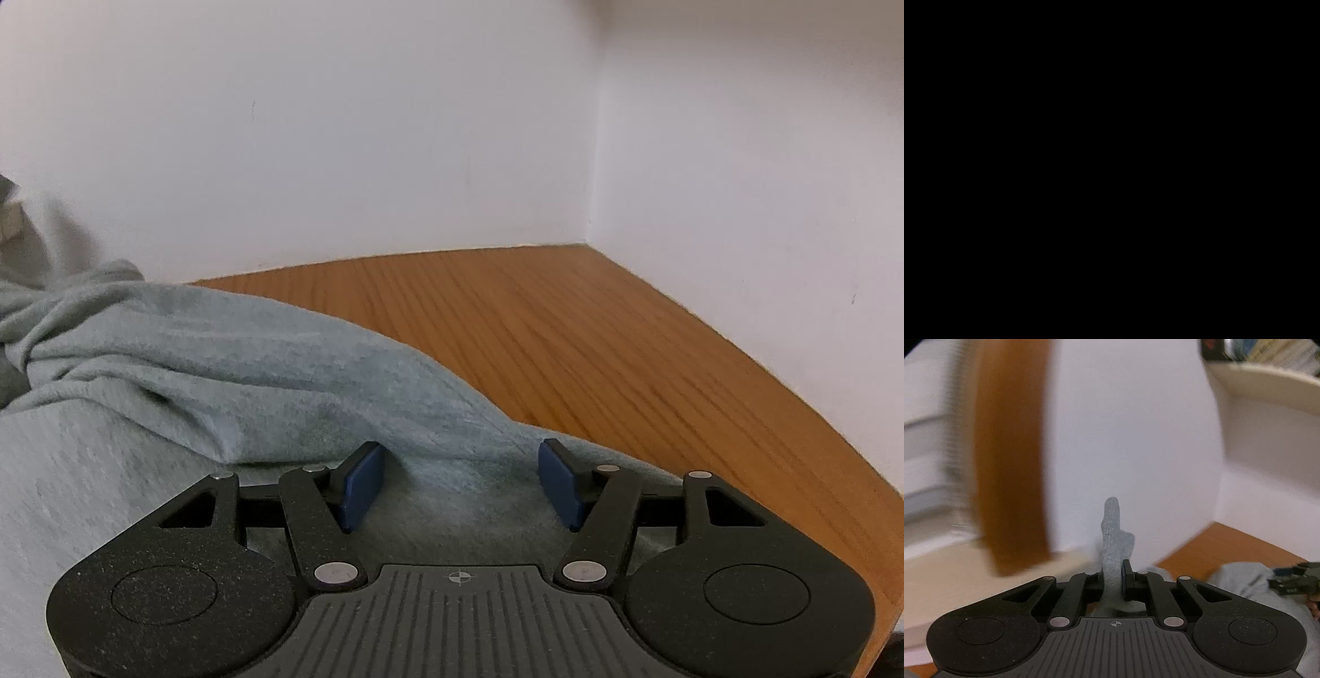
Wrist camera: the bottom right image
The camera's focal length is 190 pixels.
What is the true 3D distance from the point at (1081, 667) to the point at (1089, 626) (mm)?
18 mm
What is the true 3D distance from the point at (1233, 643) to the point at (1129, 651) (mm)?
33 mm
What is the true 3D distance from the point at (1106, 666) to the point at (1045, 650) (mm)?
19 mm
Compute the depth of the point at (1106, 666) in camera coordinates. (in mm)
40 mm
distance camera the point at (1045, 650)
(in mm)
44 mm
